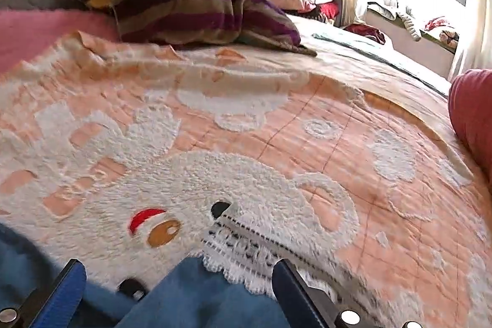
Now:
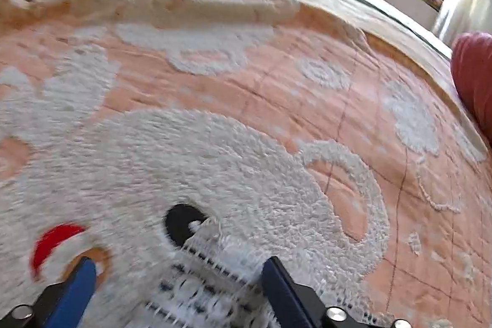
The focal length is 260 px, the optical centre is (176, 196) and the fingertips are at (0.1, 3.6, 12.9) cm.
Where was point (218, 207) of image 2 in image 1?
[241, 204]
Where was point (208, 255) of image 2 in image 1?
[232, 217]
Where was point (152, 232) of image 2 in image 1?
[204, 214]
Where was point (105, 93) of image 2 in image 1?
[174, 139]
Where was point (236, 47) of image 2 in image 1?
[259, 111]
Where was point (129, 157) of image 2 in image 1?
[191, 176]
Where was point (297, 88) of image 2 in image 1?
[298, 140]
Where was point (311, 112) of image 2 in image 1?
[306, 155]
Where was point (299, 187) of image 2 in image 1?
[291, 198]
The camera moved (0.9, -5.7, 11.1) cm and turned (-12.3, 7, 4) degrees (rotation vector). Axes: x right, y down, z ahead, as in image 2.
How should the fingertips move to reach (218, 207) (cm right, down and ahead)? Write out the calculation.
Same point in image 1: (241, 204)
Lens distortion: small
Corrected for the turn = (241, 204) rotated by (12.3, -7, -4) degrees = (207, 145)
Shift in y = 145 - 207 = -62 px
Pixels from centre = 145 - 196 = -51 px
Depth = (focal length * move down - pixels from centre * move ahead) / shift = (260 * (-5.7) - (-51) * 11.1) / (-62) = (-1482 - (-566.1)) / (-62) = -915.9 / (-62) = 14.8 cm
Right of the camera = (x - centre x) * depth / focal length = (218 - 176) * 14.8 / 260 = 2.4 cm
Down from the camera = (y - centre y) * depth / focal length = (207 - 196) * 14.8 / 260 = 0.6 cm
From the fingertips = (right, down, depth) - fingertips = (2.4, 0.6, 14.8) - (0.1, 3.6, 12.9) = (2.3, -3.0, 1.9) cm
Between the fingers? no
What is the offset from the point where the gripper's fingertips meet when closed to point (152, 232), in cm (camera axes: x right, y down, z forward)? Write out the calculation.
Same point in image 1: (204, 214)
Lens distortion: small
Corrected for the turn = (204, 214) rotated by (12.3, -7, -4) degrees = (171, 157)
Shift in y = 157 - 232 = -75 px
Pixels from centre = 157 - 196 = -39 px
Depth = (focal length * move down - pixels from centre * move ahead) / shift = (260 * (-5.7) - (-39) * 11.1) / (-75) = (-1482 - (-432.9)) / (-75) = -1049.1 / (-75) = 14.0 cm
Right of the camera = (x - centre x) * depth / focal length = (152 - 176) * 14.0 / 260 = -1.3 cm
Down from the camera = (y - centre y) * depth / focal length = (232 - 196) * 14.0 / 260 = 1.9 cm
From the fingertips = (right, down, depth) - fingertips = (-1.3, 1.9, 14.0) - (0.1, 3.6, 12.9) = (-1.4, -1.7, 1.1) cm
Between the fingers? maybe
